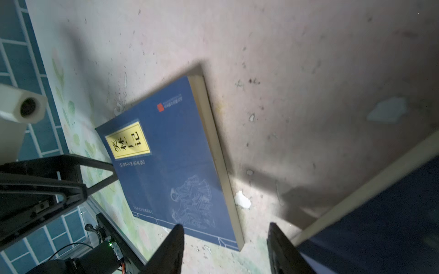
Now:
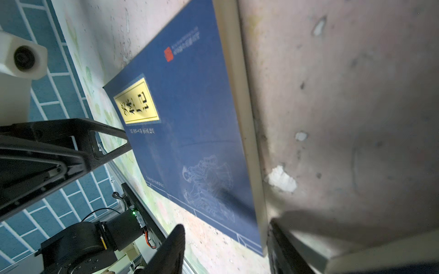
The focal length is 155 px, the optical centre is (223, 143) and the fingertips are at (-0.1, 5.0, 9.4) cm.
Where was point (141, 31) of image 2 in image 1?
[138, 90]
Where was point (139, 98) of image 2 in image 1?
[132, 137]
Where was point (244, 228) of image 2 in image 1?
[223, 230]
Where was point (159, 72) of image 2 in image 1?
[153, 118]
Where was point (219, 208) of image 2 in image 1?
[202, 218]
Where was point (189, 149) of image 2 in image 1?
[176, 173]
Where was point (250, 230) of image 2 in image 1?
[228, 230]
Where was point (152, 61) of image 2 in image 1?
[146, 111]
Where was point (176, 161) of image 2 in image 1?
[164, 186]
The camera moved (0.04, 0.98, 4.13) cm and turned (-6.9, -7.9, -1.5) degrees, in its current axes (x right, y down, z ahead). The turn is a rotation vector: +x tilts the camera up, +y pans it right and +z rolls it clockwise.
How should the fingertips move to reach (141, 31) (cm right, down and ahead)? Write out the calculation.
In image 1: (138, 90)
Lens distortion: small
Corrected for the turn = (138, 90) rotated by (6.9, 7.9, 1.5) degrees = (162, 70)
Shift in y = 70 - 31 = 39 px
Pixels from centre = 70 - 143 = -73 px
Depth = (focal length * move down - pixels from centre * move ahead) / shift = (155 * 0.98 - (-73) * 4.13) / 39 = (151.9 - (-301.49)) / 39 = 453.39 / 39 = 11.6 cm
Right of the camera ~ -6.1 cm
Down from the camera ~ -7.9 cm
Offset = (right, down, depth) - fingertips = (-6.1, -7.9, 11.6) - (-0.1, 5.0, 9.4) = (-6.0, -12.9, 2.2) cm
Between the fingers? no
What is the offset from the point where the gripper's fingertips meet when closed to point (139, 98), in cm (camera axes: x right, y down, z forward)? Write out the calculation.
In image 1: (132, 137)
Lens distortion: small, but non-square pixels can throw off triangulation
Estimated depth ~ 13.0 cm
Right of the camera ~ -7.0 cm
Down from the camera ~ -3.5 cm
Offset = (right, down, depth) - fingertips = (-7.0, -3.5, 13.0) - (-0.1, 5.0, 9.4) = (-6.9, -8.5, 3.6) cm
Between the fingers? no
